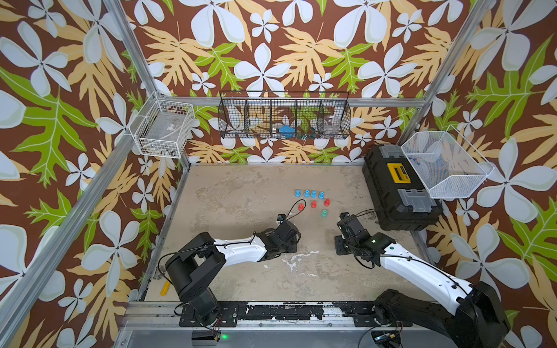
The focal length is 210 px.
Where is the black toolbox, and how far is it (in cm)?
(392, 181), 92.3 cm
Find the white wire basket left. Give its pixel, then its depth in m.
(161, 129), 0.870 m
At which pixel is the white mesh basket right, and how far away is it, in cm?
(448, 166), 83.5 cm
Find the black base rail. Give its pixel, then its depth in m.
(262, 313), 0.767 m
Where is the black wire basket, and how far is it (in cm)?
(259, 115), 98.9 cm
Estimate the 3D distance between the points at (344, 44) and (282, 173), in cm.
65.2
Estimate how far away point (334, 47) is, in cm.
79.6
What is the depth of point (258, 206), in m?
1.048
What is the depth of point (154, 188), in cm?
95.5
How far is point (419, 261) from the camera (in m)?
0.512
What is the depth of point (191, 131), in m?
1.090
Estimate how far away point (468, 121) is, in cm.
74.5
